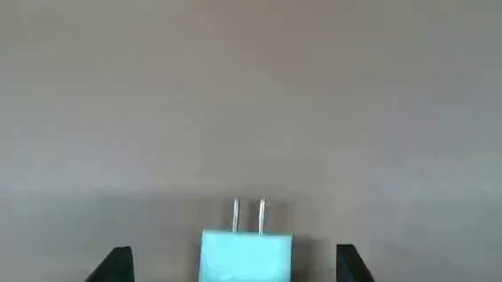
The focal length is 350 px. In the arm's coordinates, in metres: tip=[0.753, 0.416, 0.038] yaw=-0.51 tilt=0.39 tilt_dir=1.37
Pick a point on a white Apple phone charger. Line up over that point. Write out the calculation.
White Apple phone charger: at (245, 278)
Spot straight below the gripper: (238, 247)
Gap right in the picture: about 0.003 m
Gap up in the picture: about -0.014 m
Picture right, in the arm's axes = (cos(yaw), sin(yaw)) = (cos(-0.51), sin(-0.51)) = (0.873, -0.488)
Picture up, in the arm's axes = (-sin(yaw), cos(yaw)) = (0.488, 0.873)
Move = gap right * picture right + gap up * picture up = 0.003 * (0.873, -0.488) + (-0.014) * (0.488, 0.873) = (-0.004, -0.014) m
Target = tip + move = (0.753, 0.416) + (-0.004, -0.014) = (0.749, 0.402) m
Length of the move = sqrt((-0.004)^2 + (-0.014)^2) = 0.015 m
Lined up before the move (within 0.02 m)? 0.015 < 0.02, so yes
